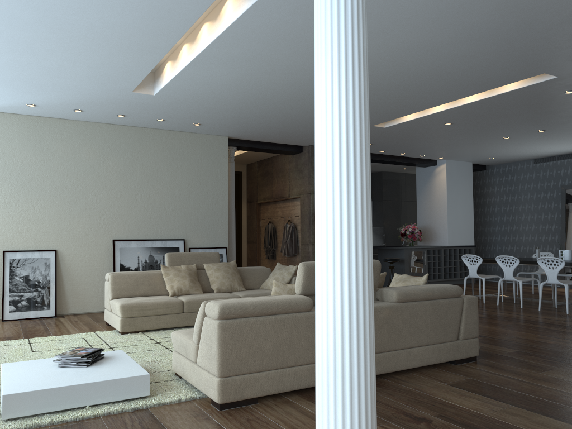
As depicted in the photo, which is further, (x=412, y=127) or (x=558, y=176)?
(x=558, y=176)

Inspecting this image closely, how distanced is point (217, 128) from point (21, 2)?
4.54m

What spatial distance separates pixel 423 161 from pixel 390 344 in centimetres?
858

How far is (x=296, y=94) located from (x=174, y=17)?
251cm

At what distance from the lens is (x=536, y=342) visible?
5.31 meters

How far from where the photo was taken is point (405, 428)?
115 inches

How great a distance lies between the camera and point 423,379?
3950 mm

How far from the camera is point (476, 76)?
575 centimetres

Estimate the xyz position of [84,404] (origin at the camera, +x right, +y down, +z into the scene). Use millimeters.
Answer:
(-1325, 1244, 3249)

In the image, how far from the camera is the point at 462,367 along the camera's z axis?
4301 millimetres

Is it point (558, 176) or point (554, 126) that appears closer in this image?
point (554, 126)

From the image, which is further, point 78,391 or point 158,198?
point 158,198

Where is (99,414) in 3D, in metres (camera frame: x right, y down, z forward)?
(-1.19, 1.28, 3.17)

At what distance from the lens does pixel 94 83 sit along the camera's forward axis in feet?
19.4

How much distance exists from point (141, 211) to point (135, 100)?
213cm

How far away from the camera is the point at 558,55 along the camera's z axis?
510 centimetres

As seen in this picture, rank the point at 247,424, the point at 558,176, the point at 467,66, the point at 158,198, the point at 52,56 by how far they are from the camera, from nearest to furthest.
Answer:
the point at 247,424 < the point at 52,56 < the point at 467,66 < the point at 158,198 < the point at 558,176

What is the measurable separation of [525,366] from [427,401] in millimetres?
1436

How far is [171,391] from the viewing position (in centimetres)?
362

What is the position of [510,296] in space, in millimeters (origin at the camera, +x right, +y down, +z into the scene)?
(4180, 1536, 9232)

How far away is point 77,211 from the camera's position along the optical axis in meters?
7.65

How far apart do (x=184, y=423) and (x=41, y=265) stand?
5.26m

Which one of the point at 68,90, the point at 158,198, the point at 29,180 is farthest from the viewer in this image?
the point at 158,198
